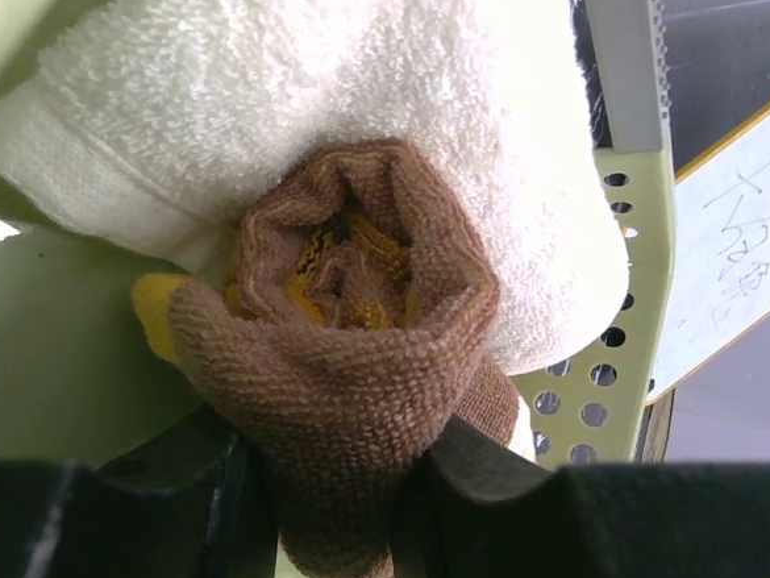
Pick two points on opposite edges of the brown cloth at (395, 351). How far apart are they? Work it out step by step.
Physical span: about 4.8 cm
Endpoints: (248, 436), (497, 294)
Span in pixels = sqrt((497 - 248)^2 + (436 - 294)^2) = 287 px
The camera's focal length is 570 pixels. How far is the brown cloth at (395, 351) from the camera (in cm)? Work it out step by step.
Distance from the camera = focal length * physical span / span in pixels = 570 * 4.8 / 287 = 9.5 cm
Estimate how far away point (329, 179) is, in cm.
11.0
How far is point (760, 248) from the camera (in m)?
0.48
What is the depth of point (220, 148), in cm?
10.2
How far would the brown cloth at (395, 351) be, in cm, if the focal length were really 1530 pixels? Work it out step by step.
Distance from the camera = focal length * physical span / span in pixels = 1530 * 4.8 / 287 = 25.6 cm
